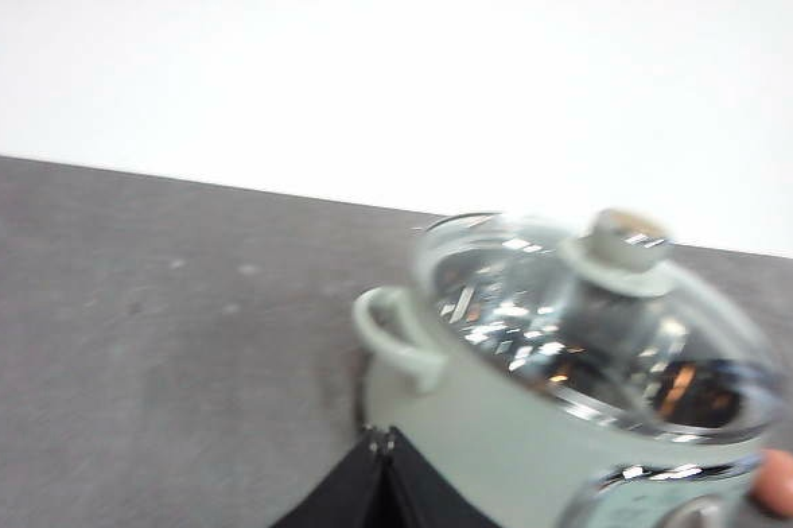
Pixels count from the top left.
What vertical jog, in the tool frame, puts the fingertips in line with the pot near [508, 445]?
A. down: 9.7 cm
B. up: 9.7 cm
A
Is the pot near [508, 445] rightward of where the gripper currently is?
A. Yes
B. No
A
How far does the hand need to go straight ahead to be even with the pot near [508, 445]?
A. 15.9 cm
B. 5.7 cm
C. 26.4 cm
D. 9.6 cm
A
